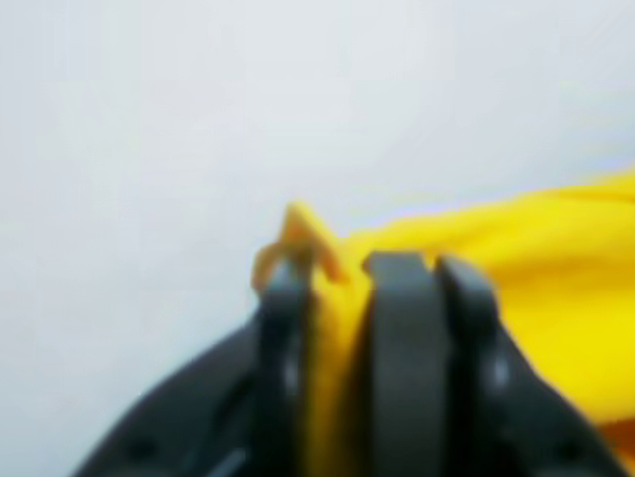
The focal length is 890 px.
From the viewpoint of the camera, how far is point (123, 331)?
1.595ft

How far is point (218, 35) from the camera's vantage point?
45.9 cm

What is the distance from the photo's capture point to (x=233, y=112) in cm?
47.2

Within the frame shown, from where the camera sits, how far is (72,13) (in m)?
0.435

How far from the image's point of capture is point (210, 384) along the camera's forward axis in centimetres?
9.5

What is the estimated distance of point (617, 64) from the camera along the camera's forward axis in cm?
54.2

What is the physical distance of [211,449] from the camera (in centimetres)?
8.7

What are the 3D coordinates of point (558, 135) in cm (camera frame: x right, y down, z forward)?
(14.6, -6.1, 54.3)

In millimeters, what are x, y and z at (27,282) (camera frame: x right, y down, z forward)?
(-147, 24, 462)

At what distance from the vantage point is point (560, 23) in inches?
20.55

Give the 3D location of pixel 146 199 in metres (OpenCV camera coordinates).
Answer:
(-0.087, -0.018, 0.469)

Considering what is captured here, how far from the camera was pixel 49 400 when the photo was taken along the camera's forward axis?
0.484 meters
